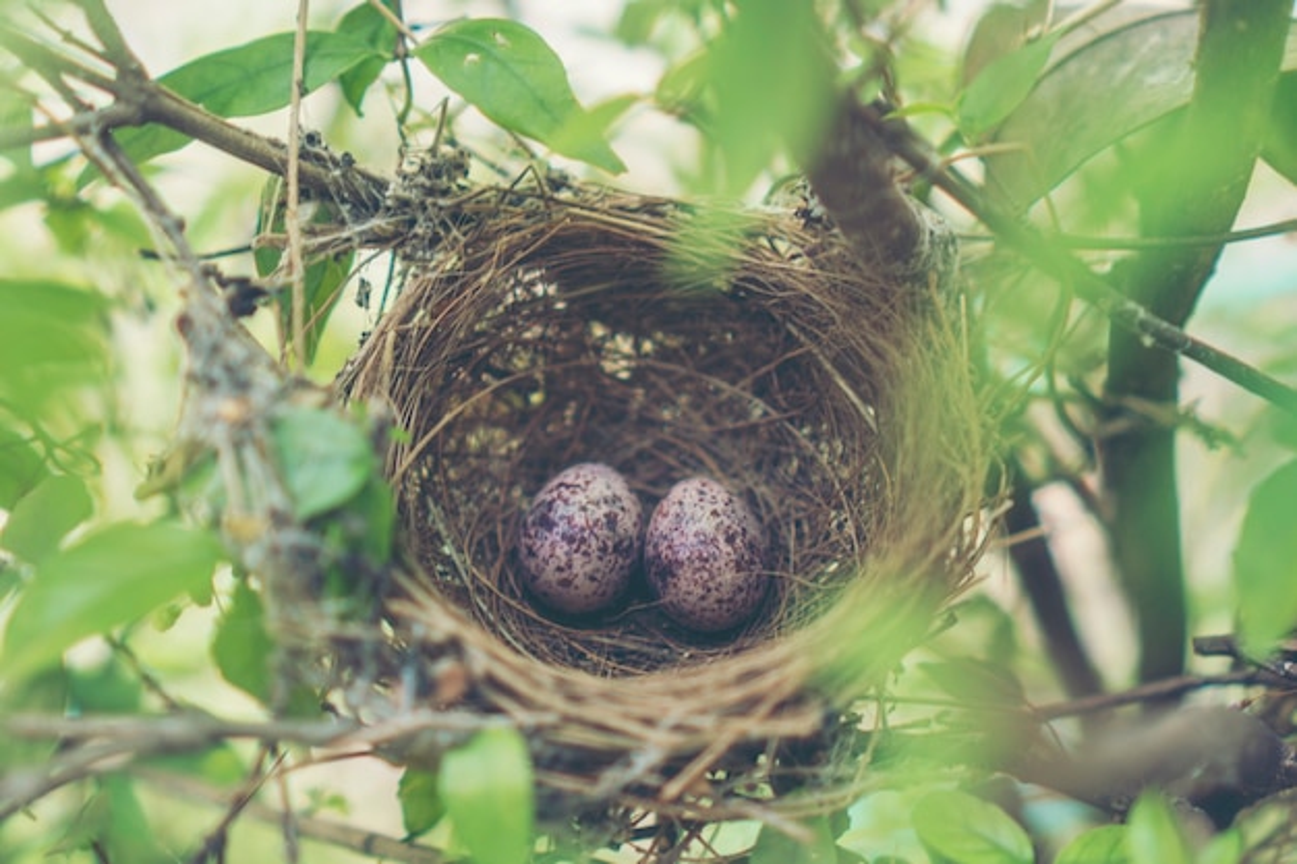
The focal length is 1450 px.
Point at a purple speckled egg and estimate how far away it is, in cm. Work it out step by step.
Pixel: (705, 556)
Edges: (688, 479), (722, 628)
Span in pixels = sqrt((722 - 688)^2 + (628 - 479)^2) = 153 px
True span ≈ 2.5 cm
Distance from the camera = focal length * true span / span in pixels = 1450 * 2.5 / 153 = 23.7 cm
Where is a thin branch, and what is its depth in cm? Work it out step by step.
Pixel: (1157, 693)
Edges: (1032, 711), (1289, 682)
Span in pixels = sqrt((1289 - 1032)^2 + (711 - 682)^2) = 259 px
True span ≈ 3.6 cm
Distance from the camera = focal length * true span / span in pixels = 1450 * 3.6 / 259 = 20.2 cm
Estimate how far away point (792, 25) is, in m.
0.12
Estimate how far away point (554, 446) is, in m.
0.25
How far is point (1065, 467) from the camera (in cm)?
23.8
